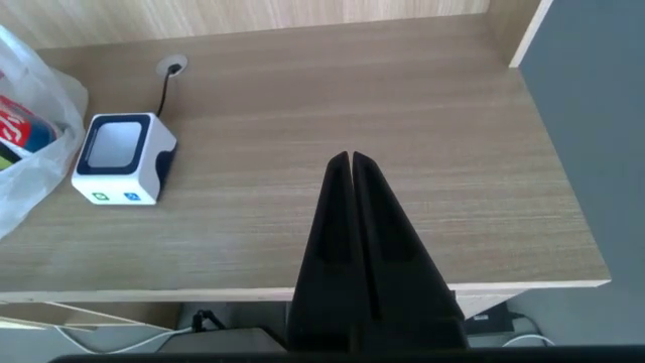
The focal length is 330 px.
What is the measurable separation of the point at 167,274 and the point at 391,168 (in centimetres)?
31.5

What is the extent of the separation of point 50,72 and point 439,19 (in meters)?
0.66

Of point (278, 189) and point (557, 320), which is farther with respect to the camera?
point (557, 320)

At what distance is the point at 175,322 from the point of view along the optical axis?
1036mm

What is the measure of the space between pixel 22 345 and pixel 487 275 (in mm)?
1368

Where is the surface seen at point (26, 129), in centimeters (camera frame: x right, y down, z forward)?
(-39.1, -6.9, 43.5)

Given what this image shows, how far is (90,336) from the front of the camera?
1030 mm

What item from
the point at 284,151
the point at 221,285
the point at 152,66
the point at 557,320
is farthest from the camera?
the point at 557,320

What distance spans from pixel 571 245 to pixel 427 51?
0.36 meters

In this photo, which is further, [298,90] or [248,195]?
[298,90]

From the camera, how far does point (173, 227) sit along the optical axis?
43.0cm

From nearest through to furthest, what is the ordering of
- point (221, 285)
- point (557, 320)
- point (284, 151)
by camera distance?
point (221, 285)
point (284, 151)
point (557, 320)

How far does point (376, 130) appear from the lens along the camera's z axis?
486 mm

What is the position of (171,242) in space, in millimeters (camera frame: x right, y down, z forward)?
(-190, 78, 419)

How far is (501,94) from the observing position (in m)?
0.50

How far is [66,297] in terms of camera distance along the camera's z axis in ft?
1.35

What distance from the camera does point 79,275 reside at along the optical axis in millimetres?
404

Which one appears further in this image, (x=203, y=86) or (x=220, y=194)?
(x=203, y=86)

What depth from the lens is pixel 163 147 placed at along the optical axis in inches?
18.58

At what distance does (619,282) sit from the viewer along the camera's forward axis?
97.7 centimetres

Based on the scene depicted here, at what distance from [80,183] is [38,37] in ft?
1.31

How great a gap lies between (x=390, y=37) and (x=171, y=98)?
1.303ft

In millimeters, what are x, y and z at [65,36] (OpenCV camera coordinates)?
(-480, -270, 612)
